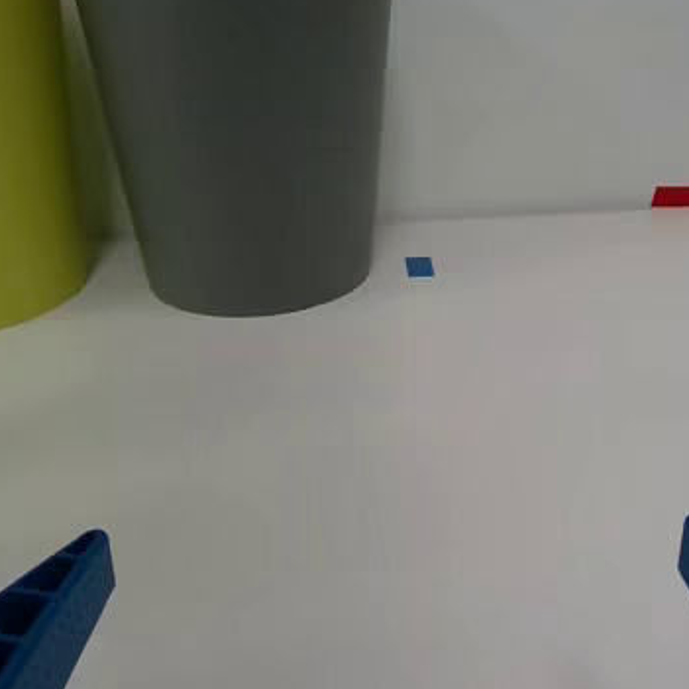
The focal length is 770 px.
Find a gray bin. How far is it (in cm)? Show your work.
Location: (244, 95)
Opposite edges: (106, 112), (381, 112)
Size in pixels = 381 - 106 = 275 px
True size: about 16.5 cm
Depth = focal length * true size / size in pixels = 770 * 16.5 / 275 = 46.2 cm
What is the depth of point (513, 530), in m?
0.31
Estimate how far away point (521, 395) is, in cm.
39.9
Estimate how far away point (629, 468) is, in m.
0.34
